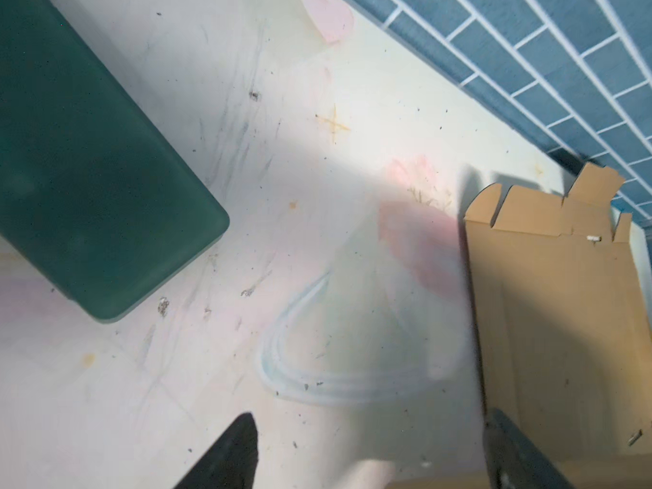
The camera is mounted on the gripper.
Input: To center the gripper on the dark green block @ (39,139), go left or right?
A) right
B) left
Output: B)
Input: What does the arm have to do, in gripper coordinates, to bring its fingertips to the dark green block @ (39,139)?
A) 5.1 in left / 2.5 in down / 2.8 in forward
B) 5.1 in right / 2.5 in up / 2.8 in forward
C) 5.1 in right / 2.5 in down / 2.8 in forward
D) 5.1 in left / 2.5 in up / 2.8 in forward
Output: D)
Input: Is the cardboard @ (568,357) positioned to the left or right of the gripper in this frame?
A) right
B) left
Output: A)
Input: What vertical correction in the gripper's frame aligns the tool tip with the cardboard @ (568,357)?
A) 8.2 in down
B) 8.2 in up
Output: A)
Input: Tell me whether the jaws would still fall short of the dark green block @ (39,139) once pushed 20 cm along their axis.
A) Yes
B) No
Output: B)
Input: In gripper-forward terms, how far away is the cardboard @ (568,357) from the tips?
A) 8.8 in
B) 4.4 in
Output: A)
